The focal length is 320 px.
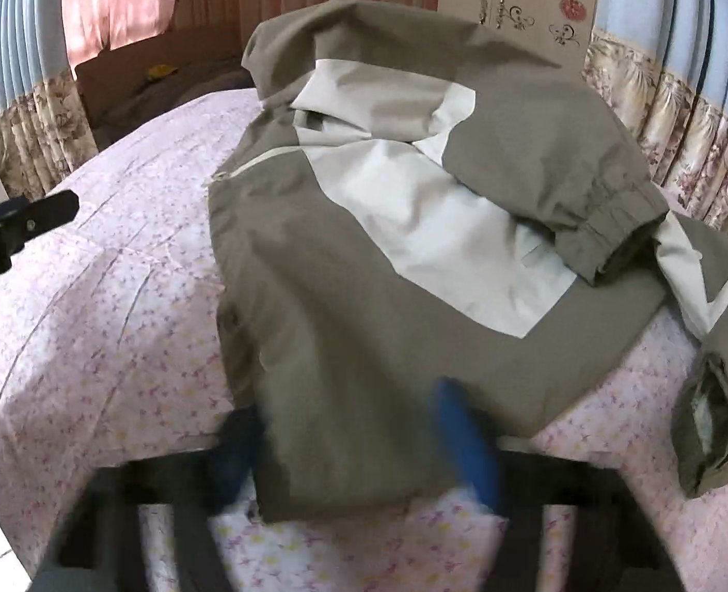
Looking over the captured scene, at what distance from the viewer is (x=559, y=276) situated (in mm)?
185

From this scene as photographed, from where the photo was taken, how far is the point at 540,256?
201 millimetres

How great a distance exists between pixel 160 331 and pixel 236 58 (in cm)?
333.0

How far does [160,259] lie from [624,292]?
0.32 meters

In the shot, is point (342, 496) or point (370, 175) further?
point (370, 175)

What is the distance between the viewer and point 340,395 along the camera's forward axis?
11.4 centimetres

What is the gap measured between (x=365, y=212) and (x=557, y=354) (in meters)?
0.14

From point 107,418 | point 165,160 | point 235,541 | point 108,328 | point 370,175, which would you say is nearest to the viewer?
point 235,541

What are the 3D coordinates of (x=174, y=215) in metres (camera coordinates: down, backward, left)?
(-0.068, -0.224, 0.157)

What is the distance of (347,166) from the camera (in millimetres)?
238

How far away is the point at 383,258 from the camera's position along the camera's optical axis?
167 mm

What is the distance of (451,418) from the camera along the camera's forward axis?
100 millimetres

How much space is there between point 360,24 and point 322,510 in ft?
1.15

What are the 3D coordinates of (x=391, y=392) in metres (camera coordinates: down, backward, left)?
(0.038, -0.120, -0.011)

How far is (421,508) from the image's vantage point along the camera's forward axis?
0.345 ft

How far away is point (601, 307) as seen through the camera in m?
0.15

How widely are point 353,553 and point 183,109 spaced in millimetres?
686

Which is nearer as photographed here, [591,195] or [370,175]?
[591,195]

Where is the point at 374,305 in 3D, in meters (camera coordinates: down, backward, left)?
(0.004, -0.145, -0.005)

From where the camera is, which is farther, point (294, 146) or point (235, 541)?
point (294, 146)

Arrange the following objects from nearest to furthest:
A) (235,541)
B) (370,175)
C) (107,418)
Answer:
(235,541)
(107,418)
(370,175)

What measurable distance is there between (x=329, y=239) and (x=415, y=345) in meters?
0.08

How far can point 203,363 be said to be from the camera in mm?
141
